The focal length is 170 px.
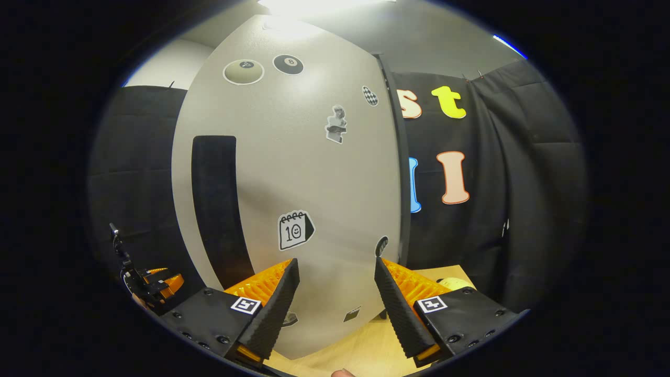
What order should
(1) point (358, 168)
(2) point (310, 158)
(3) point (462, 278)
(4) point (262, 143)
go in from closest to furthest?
(4) point (262, 143) < (2) point (310, 158) < (1) point (358, 168) < (3) point (462, 278)

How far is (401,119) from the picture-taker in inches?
11.86

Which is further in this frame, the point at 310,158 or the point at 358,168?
the point at 358,168

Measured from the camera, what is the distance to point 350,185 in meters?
0.207

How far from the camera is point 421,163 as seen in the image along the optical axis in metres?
0.726

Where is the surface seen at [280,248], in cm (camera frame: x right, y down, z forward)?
(-5.1, 5.9, 14.0)

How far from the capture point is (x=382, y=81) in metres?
0.291

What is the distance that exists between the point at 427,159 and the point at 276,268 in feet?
2.688

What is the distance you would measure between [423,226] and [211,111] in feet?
2.862

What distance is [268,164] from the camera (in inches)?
5.15

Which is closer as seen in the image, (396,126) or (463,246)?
(396,126)

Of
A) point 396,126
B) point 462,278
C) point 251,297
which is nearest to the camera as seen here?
point 251,297

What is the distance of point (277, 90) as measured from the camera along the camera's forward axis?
12.8 cm

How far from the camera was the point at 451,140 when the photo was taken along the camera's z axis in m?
0.678

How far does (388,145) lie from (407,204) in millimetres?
137

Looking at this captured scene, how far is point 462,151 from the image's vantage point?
0.659 m

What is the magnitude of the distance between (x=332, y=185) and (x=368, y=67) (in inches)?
11.93

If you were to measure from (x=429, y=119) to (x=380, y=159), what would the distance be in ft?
2.391

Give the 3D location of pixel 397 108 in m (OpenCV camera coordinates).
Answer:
(0.130, -0.204, 0.298)

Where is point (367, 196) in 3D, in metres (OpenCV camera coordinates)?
(0.044, 0.007, 0.233)

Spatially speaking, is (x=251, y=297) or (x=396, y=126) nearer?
(x=251, y=297)

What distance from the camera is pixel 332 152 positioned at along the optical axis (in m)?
0.184
